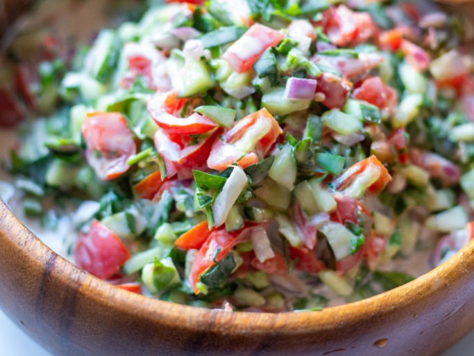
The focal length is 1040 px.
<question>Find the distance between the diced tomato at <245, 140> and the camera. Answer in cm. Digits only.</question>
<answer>28.8</answer>
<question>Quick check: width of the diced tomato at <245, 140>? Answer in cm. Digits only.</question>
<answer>1.2</answer>
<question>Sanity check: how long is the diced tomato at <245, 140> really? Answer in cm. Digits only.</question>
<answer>2.2</answer>
